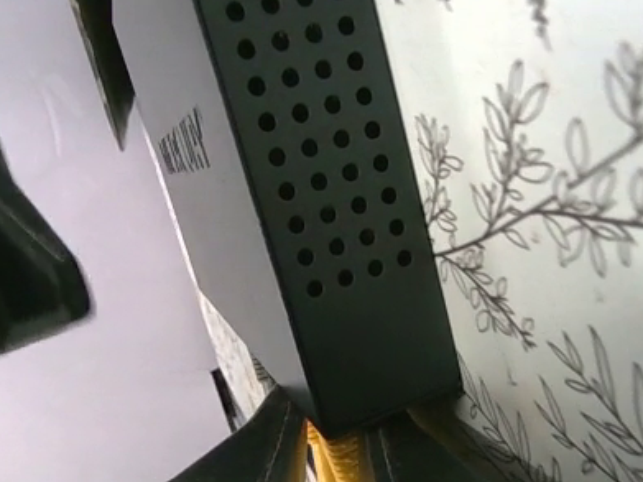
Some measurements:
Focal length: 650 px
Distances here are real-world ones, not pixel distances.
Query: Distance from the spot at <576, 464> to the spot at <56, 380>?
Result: 28.7 inches
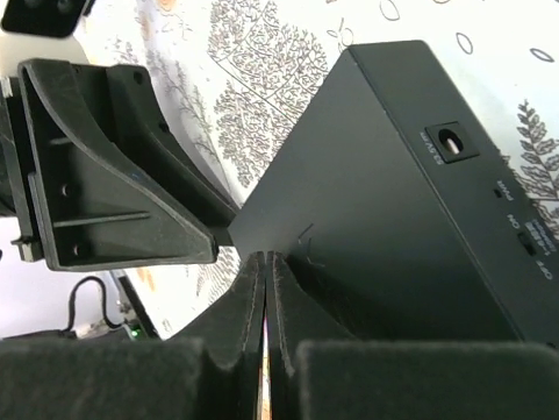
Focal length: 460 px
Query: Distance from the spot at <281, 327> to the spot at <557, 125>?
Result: 2.7 inches
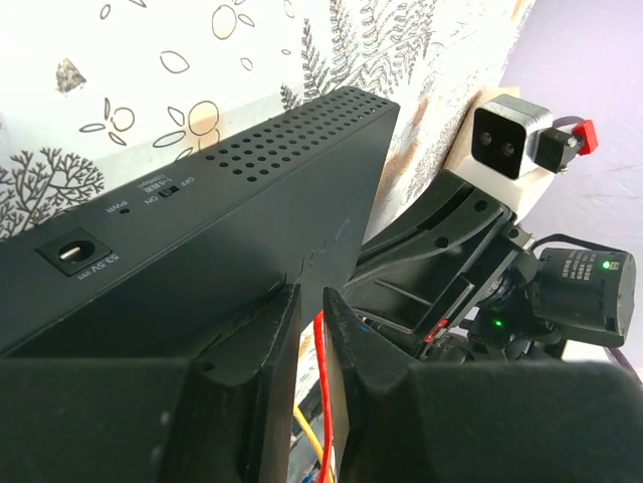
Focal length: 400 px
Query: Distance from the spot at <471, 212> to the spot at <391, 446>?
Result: 8.5 inches
